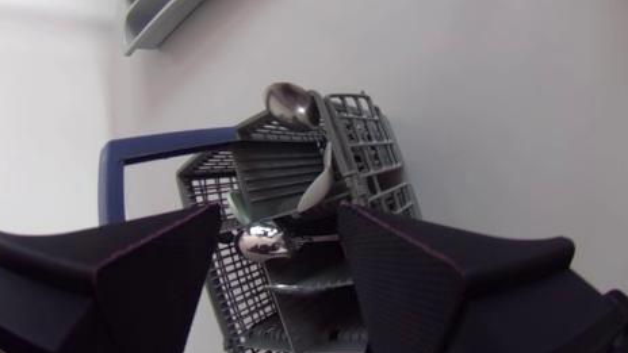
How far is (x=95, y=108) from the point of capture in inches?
22.44

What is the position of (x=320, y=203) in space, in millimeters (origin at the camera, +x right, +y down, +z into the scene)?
(3, 15, 169)

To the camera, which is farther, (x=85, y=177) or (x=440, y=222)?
(x=85, y=177)

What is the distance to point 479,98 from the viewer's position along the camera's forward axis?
215 millimetres

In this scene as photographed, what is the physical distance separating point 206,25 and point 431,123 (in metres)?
0.332

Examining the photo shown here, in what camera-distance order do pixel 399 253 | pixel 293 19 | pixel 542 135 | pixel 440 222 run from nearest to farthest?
pixel 399 253 → pixel 542 135 → pixel 440 222 → pixel 293 19

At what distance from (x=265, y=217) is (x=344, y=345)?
10.2 cm

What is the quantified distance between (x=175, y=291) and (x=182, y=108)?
40.1 centimetres

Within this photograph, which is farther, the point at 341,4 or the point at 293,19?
the point at 293,19

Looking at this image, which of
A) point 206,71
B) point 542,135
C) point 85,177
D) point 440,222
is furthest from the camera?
point 85,177

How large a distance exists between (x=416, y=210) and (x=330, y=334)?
0.376 feet

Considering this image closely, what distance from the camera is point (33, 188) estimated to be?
0.407 meters

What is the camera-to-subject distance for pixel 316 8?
28.3cm

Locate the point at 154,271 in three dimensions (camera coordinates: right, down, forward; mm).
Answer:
(-37, 24, 63)

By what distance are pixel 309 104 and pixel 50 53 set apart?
2.408 ft

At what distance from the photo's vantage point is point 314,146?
27.0cm

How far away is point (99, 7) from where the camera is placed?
62.1cm

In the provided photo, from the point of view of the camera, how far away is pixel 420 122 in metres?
0.244

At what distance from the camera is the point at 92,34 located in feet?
1.941

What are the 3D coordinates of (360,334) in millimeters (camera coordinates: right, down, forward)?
(33, 106, 184)

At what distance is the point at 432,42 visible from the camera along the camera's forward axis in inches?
9.00

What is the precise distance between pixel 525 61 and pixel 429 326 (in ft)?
0.744

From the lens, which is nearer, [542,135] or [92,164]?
[542,135]
